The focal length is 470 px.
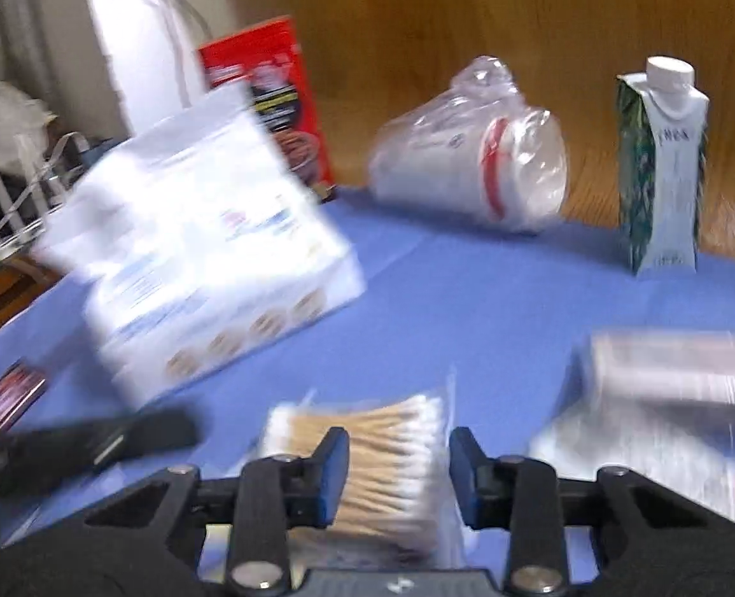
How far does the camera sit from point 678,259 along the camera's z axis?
247 millimetres

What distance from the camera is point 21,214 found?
607 millimetres

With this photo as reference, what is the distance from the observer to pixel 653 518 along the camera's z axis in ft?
0.214

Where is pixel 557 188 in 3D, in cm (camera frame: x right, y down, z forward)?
(13.7, -8.3, 32.3)

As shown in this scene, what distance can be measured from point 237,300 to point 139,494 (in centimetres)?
17.8

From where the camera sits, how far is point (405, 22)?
40.2 cm

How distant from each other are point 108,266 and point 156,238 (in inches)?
1.30

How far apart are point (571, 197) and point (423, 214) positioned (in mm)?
119

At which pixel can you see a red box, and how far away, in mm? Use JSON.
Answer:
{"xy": [268, 88], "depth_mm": 387}

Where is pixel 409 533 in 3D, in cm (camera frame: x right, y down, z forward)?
(1.0, 6.0, 11.2)

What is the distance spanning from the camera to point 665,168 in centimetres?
22.3

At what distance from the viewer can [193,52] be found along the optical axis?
65.1cm

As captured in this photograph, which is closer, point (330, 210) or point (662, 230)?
point (662, 230)

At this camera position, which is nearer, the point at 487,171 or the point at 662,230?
the point at 662,230

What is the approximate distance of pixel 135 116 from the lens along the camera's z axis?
24.51 inches

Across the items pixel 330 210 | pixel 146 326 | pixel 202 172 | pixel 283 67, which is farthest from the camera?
pixel 330 210

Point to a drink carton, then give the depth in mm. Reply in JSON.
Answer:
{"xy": [663, 171], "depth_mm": 224}

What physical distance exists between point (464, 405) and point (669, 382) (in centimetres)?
8.8

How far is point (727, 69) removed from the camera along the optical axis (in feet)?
0.766

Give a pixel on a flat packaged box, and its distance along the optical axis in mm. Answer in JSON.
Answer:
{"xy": [701, 376], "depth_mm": 142}
